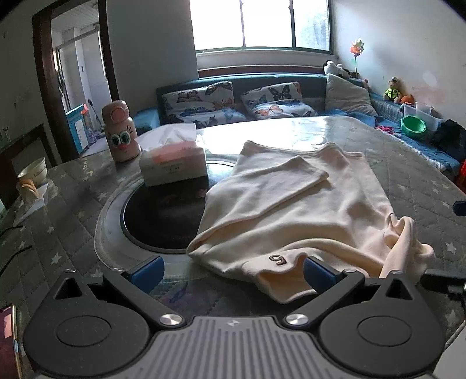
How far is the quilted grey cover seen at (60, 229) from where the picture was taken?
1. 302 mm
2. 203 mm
1. 302 mm
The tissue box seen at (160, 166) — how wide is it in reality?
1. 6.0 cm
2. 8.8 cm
1. 6.0 cm
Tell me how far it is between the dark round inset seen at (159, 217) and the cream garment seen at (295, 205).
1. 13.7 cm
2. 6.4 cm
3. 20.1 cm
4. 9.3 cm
3. 20.1 cm
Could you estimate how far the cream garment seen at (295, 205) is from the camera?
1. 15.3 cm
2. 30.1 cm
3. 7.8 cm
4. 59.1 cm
2. 30.1 cm
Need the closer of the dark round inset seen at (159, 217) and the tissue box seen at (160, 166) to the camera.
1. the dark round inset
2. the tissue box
1. the dark round inset
